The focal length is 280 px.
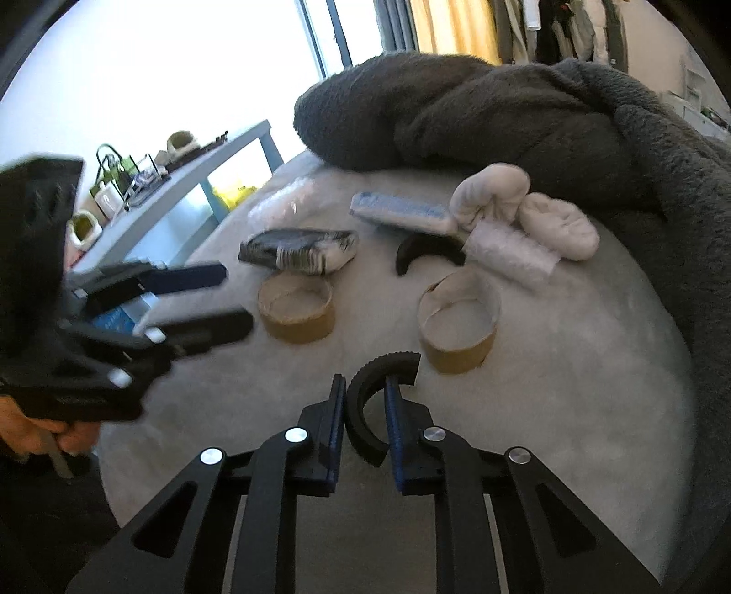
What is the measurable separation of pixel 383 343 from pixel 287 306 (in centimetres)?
6.9

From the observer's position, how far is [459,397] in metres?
0.13

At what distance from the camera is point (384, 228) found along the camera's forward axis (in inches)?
8.77

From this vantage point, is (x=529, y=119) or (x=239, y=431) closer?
(x=239, y=431)

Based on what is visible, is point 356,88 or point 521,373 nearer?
point 521,373

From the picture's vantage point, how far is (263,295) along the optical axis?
0.17 meters

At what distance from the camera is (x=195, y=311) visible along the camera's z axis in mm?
191

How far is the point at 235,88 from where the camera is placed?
1.06 meters

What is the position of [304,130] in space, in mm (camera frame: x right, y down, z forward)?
(-70, -203, 270)

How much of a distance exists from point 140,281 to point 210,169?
626mm

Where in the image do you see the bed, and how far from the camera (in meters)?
(572, 388), 0.115 meters

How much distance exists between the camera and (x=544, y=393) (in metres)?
0.12

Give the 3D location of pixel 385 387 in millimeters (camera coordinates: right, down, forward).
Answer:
(8, 33, 114)

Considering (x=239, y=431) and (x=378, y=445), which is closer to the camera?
(x=378, y=445)

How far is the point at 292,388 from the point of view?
0.14 metres

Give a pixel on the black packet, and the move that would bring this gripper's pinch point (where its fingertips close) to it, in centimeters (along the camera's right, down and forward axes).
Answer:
[298, 250], offset (-4.1, -7.1, 3.3)

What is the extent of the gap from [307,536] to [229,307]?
157mm

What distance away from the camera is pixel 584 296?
15.0 cm

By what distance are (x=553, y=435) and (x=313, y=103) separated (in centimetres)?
34.6
